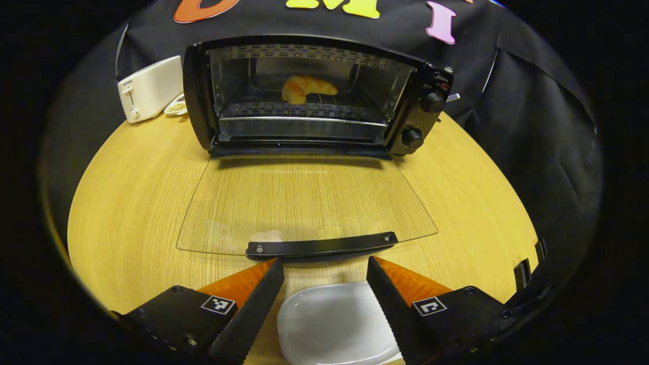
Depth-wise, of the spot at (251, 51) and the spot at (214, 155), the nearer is the spot at (251, 51).
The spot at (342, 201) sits 22 centimeters from the camera.
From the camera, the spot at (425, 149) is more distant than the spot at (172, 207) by 16 centimeters.
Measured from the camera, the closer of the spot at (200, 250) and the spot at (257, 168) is the spot at (200, 250).
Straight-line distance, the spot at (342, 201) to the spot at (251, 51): 22 centimeters.
